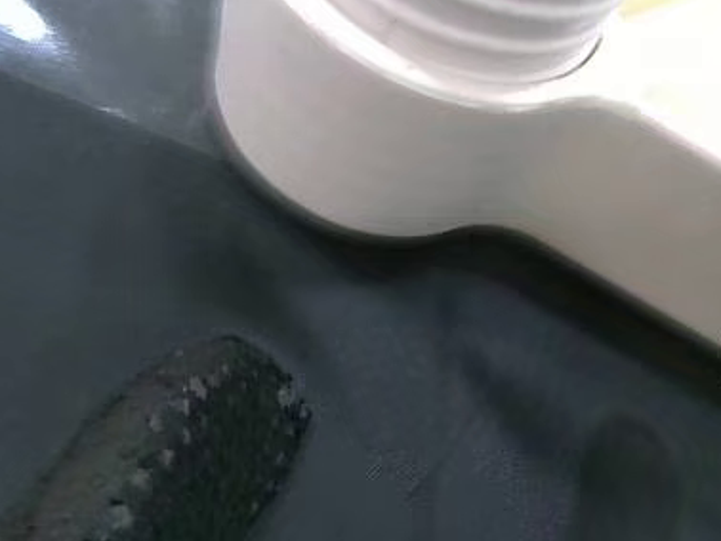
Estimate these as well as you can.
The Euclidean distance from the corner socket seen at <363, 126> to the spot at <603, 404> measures 6 cm.
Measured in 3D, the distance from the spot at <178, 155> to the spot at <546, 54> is 6 cm.
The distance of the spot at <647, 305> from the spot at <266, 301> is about 7 cm.
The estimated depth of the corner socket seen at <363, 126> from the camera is 10 cm.
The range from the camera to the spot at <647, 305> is 13 cm.
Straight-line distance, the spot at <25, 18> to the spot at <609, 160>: 10 cm.
